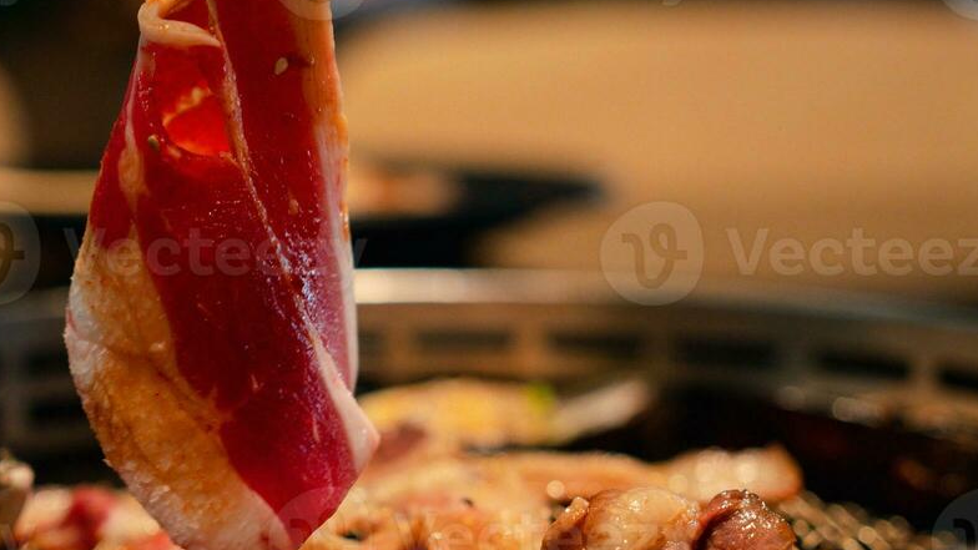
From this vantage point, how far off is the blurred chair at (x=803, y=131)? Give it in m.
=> About 1.197 meters.
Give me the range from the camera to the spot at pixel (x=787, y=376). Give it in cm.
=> About 46.2 centimeters.
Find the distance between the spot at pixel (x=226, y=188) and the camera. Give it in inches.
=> About 13.9 inches.
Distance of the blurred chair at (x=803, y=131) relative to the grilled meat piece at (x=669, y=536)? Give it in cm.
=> About 86.0 centimeters.
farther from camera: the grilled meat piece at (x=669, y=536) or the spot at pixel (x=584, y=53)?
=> The spot at pixel (x=584, y=53).
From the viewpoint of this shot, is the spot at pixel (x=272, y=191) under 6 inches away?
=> No.
